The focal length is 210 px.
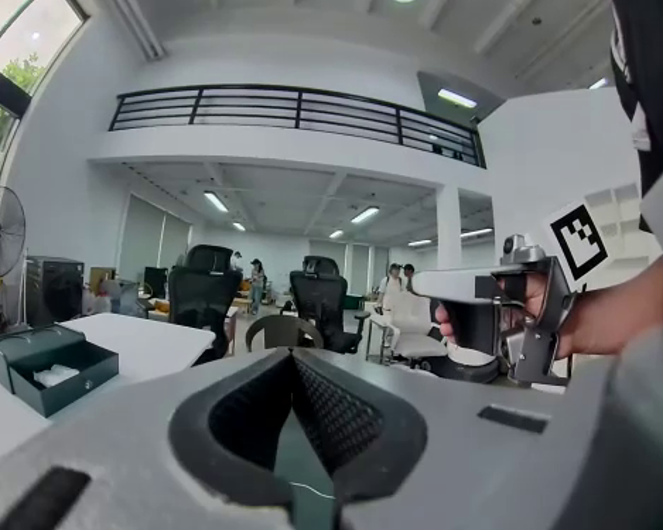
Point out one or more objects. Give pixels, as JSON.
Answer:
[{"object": "box", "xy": [51, 368]}]

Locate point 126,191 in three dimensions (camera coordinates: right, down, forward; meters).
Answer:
(-3.957, -1.394, 2.818)

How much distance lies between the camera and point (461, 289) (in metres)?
0.192

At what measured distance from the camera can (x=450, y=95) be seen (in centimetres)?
359.2

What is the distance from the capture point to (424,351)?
6.580 feet

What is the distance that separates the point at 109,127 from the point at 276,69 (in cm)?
306.6

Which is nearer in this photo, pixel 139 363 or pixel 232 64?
pixel 139 363

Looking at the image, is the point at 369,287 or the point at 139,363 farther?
the point at 369,287

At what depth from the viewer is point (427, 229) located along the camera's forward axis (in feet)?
19.082

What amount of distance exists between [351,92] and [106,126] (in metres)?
4.196

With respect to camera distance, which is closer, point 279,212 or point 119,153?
point 119,153

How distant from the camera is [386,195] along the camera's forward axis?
4.102 m

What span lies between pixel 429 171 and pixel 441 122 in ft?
4.179

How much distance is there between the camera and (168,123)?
2.220 meters

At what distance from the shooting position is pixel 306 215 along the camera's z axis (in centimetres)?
541.4

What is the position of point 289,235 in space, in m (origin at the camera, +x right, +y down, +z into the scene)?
(-1.147, -0.811, 5.686)

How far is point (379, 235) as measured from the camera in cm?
600.6

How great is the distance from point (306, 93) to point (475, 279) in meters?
3.606
